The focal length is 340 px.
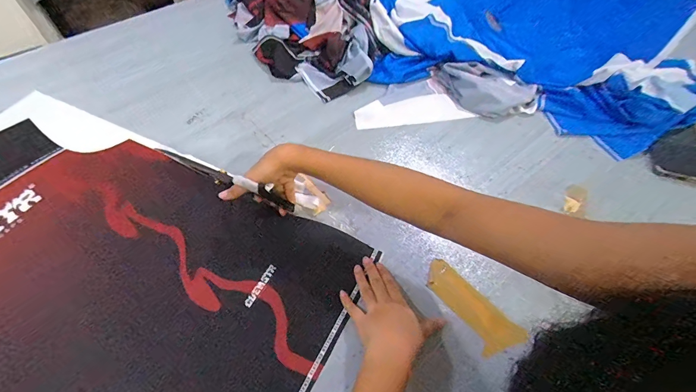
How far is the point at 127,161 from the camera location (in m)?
0.625

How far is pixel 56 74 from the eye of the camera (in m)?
0.964

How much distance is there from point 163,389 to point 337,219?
0.316m

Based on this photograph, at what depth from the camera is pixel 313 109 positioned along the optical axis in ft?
2.304

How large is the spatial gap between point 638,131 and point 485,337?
50.5 cm

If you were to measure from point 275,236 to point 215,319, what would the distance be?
0.459 ft

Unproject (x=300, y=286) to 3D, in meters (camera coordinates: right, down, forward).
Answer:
(-0.067, 0.127, 0.474)

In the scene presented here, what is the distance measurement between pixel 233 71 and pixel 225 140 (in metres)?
0.219

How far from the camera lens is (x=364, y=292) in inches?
17.67

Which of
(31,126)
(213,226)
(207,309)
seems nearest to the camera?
(207,309)

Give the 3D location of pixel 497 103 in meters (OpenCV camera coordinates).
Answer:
(0.298, -0.183, 0.670)

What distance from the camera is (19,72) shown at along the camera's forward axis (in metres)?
0.946

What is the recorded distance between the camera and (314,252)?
501 millimetres

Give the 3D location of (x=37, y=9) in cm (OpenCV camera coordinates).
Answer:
(-153.7, -91.9, 166.5)

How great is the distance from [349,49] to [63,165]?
24.16 inches

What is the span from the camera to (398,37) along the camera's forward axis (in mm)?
768

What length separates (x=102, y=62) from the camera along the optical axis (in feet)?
3.264

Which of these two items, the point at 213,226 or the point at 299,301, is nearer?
the point at 299,301

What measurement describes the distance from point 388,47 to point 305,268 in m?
0.560

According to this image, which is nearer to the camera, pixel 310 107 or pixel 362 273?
pixel 362 273

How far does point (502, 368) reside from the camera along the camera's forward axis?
1.341 feet

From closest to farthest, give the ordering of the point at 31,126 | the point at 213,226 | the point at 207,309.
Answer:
the point at 207,309 → the point at 213,226 → the point at 31,126
